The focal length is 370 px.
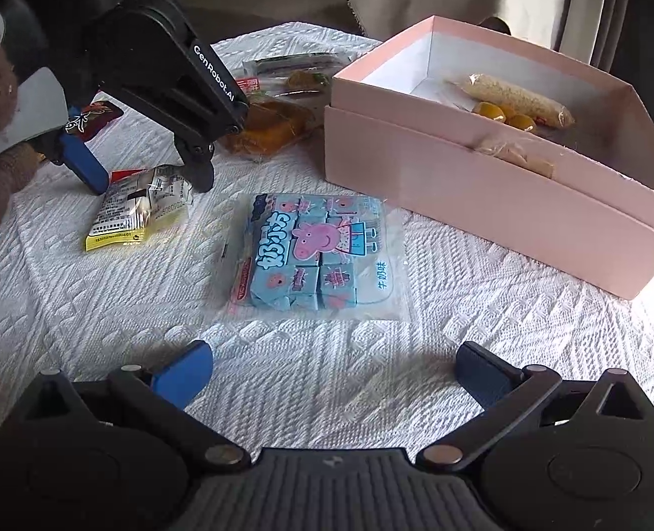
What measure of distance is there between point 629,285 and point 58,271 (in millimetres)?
327

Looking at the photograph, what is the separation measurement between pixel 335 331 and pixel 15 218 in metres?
0.263

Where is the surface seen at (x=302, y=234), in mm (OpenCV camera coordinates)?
(-11, -15, 175)

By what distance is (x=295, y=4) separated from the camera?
2.854ft

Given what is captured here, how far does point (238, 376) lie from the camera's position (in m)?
0.147

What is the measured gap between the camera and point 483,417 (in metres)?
0.067

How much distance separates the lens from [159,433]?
6.4 cm

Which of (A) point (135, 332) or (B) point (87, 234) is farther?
(B) point (87, 234)

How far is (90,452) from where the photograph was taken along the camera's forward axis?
0.049 metres

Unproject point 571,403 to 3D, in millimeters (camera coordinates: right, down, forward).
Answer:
(62, 36, 75)

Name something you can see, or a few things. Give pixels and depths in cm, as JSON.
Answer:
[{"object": "pink box", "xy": [502, 179], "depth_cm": 16.0}, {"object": "white textured tablecloth", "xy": [377, 369], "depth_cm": 14.8}, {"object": "blue Peppa Pig candy pack", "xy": [317, 253], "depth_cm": 16.8}]

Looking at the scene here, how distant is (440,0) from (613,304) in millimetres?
602

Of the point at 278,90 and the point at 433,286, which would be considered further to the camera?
the point at 278,90

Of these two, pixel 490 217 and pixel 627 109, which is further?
pixel 627 109

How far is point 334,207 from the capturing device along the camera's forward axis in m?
0.187

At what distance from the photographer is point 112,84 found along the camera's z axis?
13.4 cm

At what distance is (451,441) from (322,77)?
0.315 metres

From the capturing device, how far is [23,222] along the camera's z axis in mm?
210
